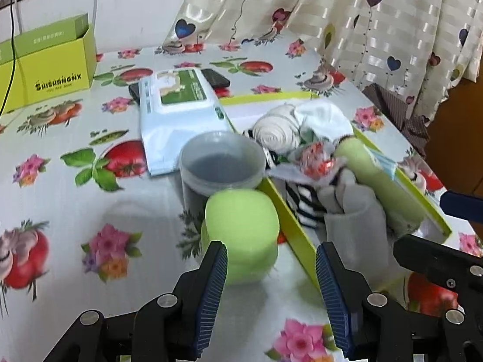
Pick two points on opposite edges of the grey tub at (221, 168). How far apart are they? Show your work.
True size ≈ 7.3 cm
Edge pixels: (183, 187), (257, 142)
Apparent size = sqrt((257 - 183)^2 + (187 - 142)^2) = 87 px
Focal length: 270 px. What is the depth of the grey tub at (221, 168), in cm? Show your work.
Depth = focal length * true size / apparent size = 270 * 7.3 / 87 = 22.7 cm
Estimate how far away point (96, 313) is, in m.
0.07
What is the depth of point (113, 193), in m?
0.24
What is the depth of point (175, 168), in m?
0.24
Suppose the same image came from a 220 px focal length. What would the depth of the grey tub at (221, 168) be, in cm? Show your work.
Depth = focal length * true size / apparent size = 220 * 7.3 / 87 = 18.5 cm
